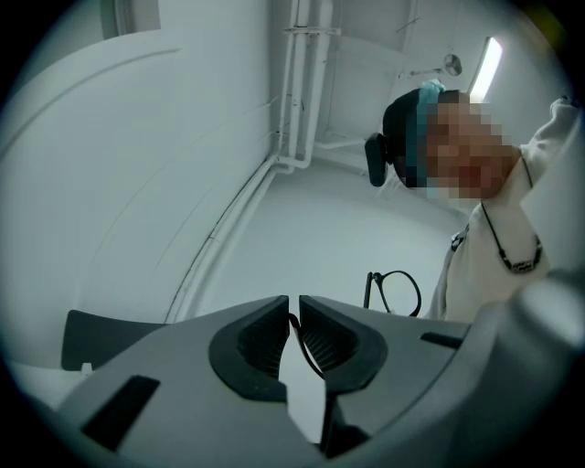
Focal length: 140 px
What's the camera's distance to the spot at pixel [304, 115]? Roughly 1244 mm from the viewpoint.
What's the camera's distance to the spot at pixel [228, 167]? Roughly 891 mm from the viewpoint.
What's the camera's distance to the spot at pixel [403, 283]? Roughly 1168 mm from the viewpoint.
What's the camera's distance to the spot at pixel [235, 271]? Roughly 1098 mm from the viewpoint.
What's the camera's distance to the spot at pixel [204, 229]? Roughly 832 mm from the viewpoint.
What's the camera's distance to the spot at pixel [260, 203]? Roughly 1527 mm from the viewpoint.
